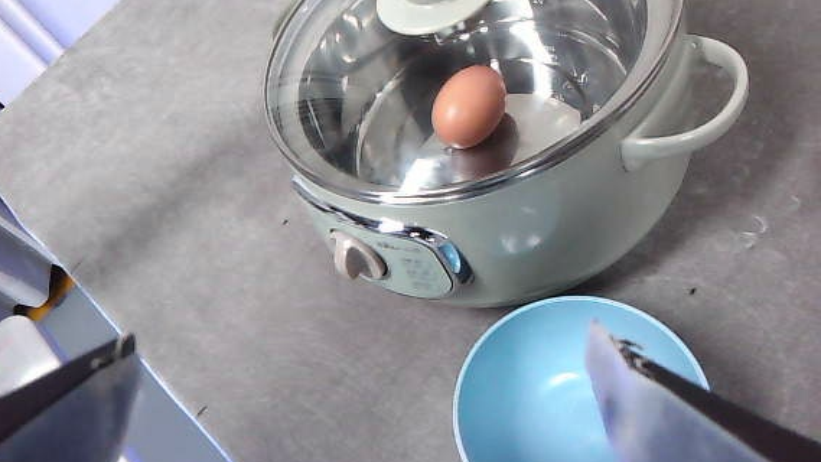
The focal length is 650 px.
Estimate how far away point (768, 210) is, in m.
0.391
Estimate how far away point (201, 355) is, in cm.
48.6
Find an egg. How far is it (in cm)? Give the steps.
Position in the image: (468, 104)
Opposite edges: (438, 138), (499, 77)
Size in the image = √((499 − 438)² + (138 − 77)²) = 86 px
True size ≈ 5.3 cm
Distance = focal length × true size / size in the image = 650 × 5.3 / 86 = 40.1 cm
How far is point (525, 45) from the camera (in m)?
0.458
